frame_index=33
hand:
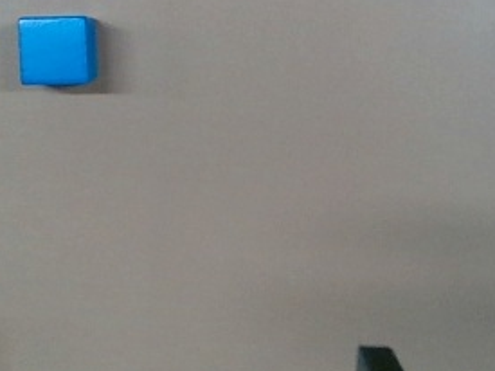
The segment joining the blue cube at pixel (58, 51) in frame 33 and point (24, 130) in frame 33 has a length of 8.7 cm.
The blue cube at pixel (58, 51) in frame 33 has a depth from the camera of 49.8 cm.
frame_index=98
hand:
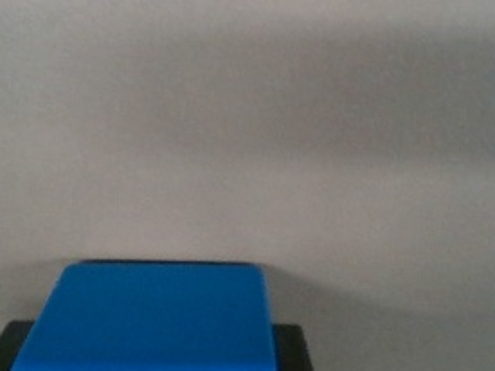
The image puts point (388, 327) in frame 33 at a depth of 60.8 cm.
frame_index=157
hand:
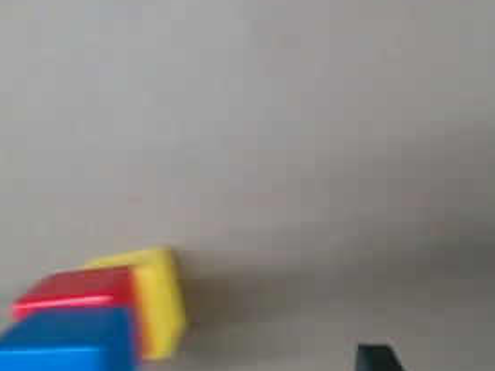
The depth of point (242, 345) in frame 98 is 14.6 cm.
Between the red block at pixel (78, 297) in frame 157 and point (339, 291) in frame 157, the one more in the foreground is the red block at pixel (78, 297) in frame 157.
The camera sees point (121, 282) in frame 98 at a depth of 16.9 cm.
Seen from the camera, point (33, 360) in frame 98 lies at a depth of 13.6 cm.
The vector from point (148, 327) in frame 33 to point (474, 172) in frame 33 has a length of 29.8 cm.
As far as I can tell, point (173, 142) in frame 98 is 17.0 cm from the camera.
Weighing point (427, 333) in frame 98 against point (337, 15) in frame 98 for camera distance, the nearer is point (337, 15) in frame 98.
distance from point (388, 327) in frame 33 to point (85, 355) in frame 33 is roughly 25.5 cm
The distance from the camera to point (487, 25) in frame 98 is 16.1 cm.
